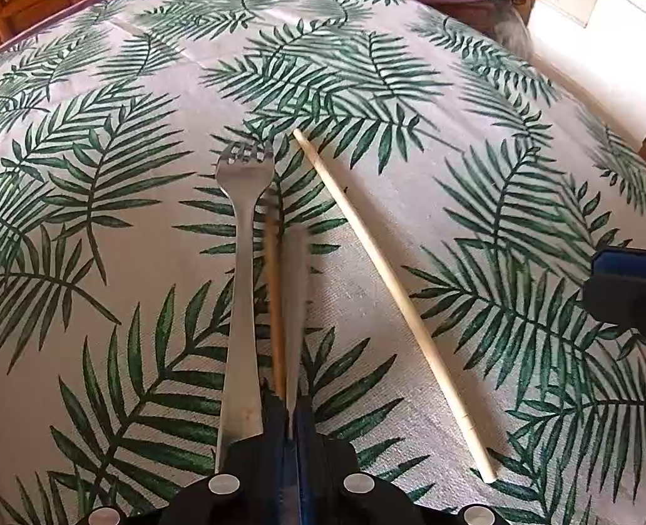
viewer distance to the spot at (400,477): 119 millimeters
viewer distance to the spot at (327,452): 87 millimeters
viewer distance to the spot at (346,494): 72 millimeters
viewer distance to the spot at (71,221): 170 millimeters
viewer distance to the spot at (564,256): 182 millimeters
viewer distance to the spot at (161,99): 231 millimeters
